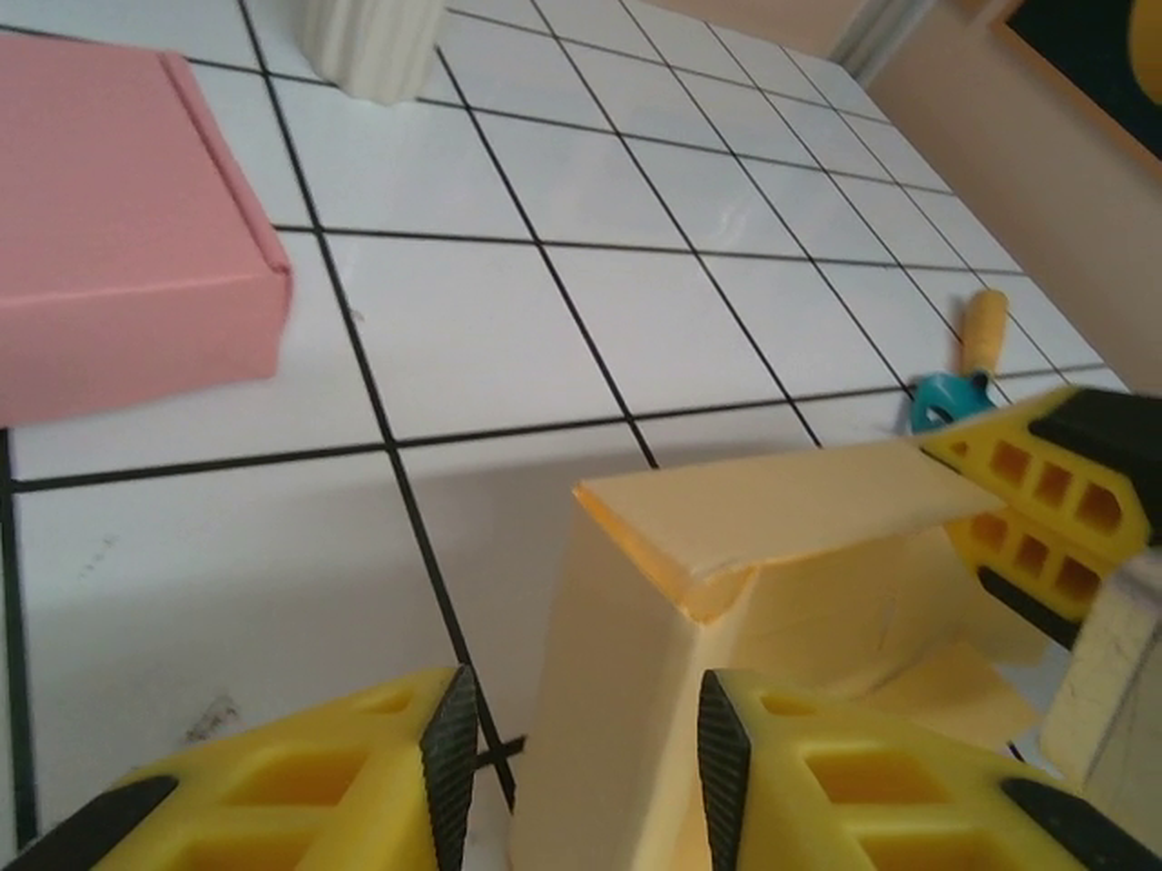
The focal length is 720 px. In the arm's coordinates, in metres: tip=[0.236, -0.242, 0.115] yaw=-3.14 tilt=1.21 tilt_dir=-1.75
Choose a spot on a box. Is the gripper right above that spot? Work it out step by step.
Box: pixel (636, 655)
Where the gripper would land: (384, 850)
Error right in the picture ~ 0.019 m
Error up in the picture ~ 0.018 m
Picture right, in the arm's axes = (cos(yaw), sin(yaw)) = (cos(-3.14), sin(-3.14)) = (-1.000, -0.002)
Picture up, in the arm's axes = (-sin(yaw), cos(yaw)) = (0.002, -1.000)
Move = error right * picture right + error up * picture up = 0.019 * (-1.000, -0.002) + 0.018 * (0.002, -1.000) = (-0.019, -0.018) m
Target = tip + move = (0.236, -0.242) + (-0.019, -0.018) = (0.217, -0.260) m
Distance to move = sqrt((-0.019)**2 + (-0.018)**2) = 0.026 m
Lined up (within 0.02 m)? 0.026 >= 0.02, so no
